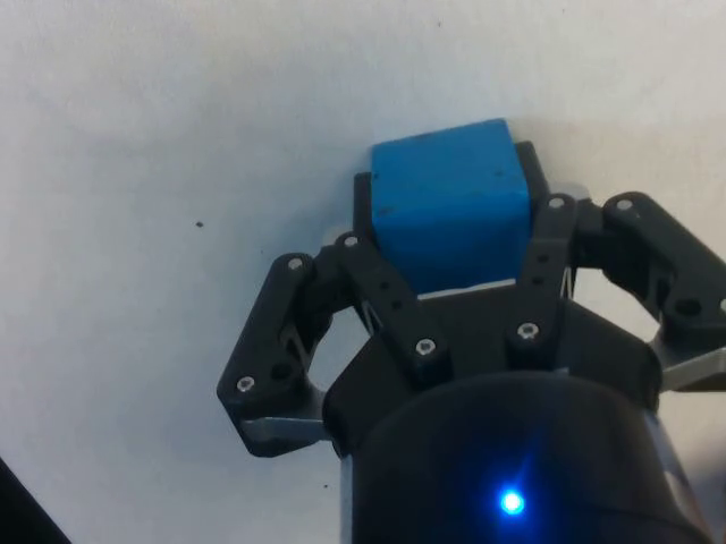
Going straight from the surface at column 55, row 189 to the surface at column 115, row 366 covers 0.100 meters.
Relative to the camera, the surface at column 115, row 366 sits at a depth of 0.340 meters.
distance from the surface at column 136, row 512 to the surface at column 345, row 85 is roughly 0.303 meters
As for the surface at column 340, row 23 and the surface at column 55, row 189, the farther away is the surface at column 55, row 189.
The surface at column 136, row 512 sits 0.421 meters from the camera.
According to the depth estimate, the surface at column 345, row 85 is 0.244 meters from the camera.
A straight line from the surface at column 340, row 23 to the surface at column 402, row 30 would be 0.020 meters long.
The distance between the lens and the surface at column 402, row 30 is 0.231 meters.
